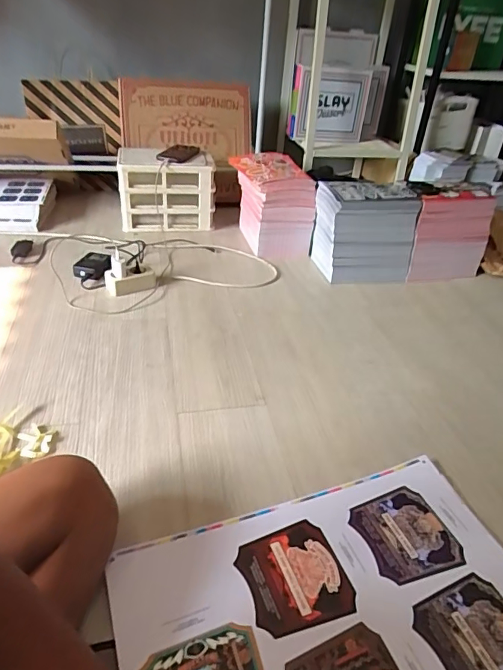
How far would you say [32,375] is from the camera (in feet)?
2.83

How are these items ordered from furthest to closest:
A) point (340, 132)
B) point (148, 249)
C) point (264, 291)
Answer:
point (340, 132), point (148, 249), point (264, 291)

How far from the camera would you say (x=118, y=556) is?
566mm

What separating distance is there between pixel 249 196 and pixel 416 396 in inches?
28.96

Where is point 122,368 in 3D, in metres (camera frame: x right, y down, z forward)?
(-0.248, 0.064, 0.887)

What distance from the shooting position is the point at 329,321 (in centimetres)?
107.4

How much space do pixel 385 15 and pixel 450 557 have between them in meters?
1.52

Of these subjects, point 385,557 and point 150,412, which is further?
point 150,412

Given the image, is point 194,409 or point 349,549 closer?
point 349,549

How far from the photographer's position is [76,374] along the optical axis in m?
0.87

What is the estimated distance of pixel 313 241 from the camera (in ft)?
4.18

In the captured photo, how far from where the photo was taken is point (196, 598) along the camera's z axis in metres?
0.54

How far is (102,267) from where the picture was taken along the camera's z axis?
3.786ft

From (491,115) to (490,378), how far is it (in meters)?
1.14

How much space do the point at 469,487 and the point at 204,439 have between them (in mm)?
422

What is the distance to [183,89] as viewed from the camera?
4.955 feet

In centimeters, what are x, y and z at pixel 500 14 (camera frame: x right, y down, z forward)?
(78.1, -100.8, 144.7)

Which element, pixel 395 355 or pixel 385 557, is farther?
pixel 395 355

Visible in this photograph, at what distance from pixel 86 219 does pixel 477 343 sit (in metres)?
1.24

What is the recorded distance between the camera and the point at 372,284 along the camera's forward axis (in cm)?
122.2

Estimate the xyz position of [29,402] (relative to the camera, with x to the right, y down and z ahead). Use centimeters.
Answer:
(-38.4, 11.6, 79.8)

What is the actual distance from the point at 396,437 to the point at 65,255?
0.97 metres

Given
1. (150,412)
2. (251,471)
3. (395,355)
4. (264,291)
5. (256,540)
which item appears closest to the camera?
(256,540)
